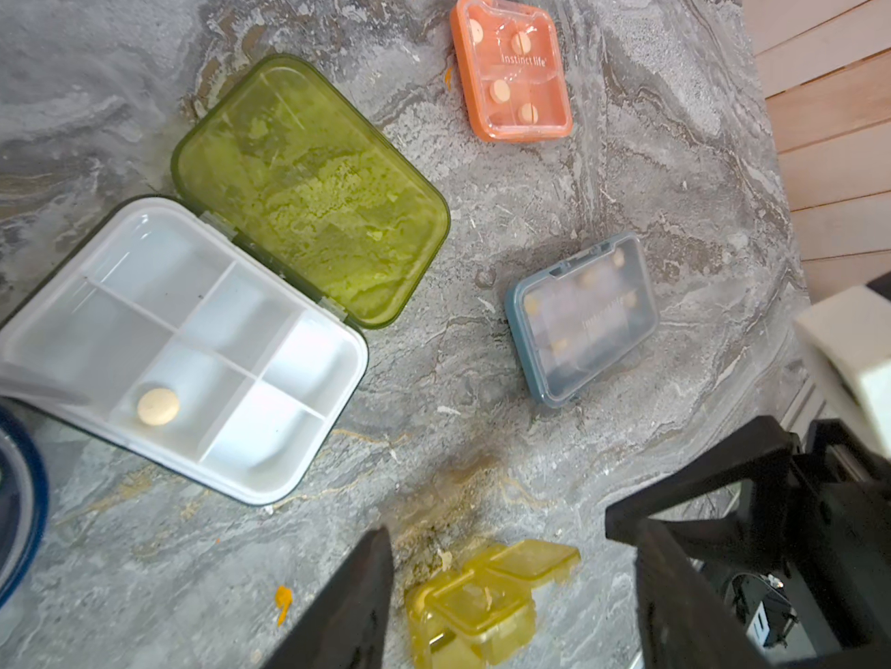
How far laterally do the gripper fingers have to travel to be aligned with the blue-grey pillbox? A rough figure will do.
39 millimetres right, more or less.
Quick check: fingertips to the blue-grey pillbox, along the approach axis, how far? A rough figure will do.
160 millimetres in the pointing direction.
